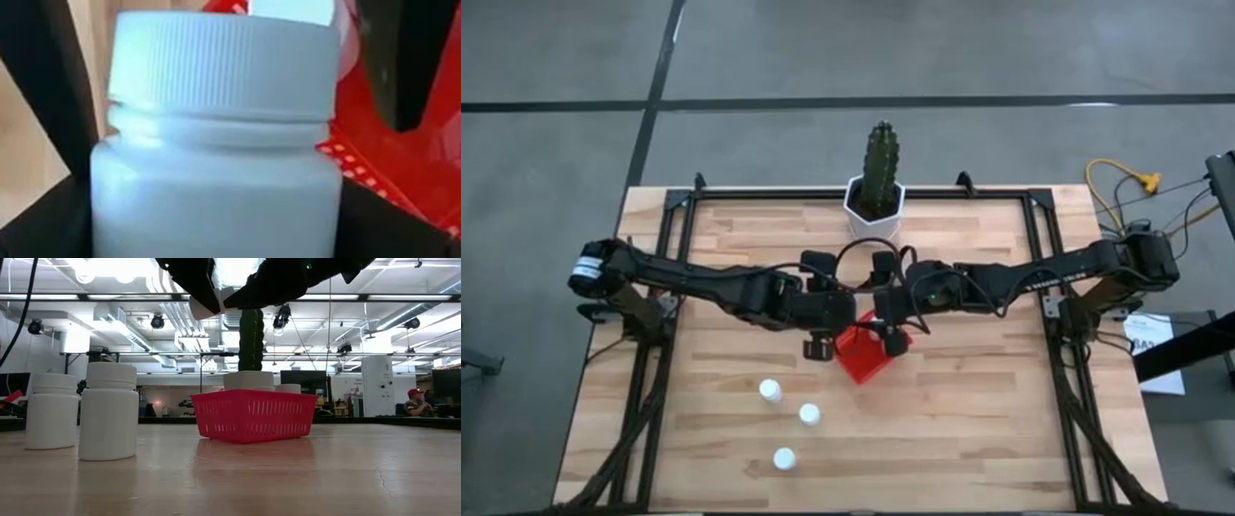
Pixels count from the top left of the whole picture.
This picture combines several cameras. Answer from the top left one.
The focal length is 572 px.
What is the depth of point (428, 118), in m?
0.28
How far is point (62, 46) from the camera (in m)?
0.09
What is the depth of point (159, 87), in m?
0.08
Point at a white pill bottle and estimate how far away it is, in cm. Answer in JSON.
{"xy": [218, 208], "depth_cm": 7.8}
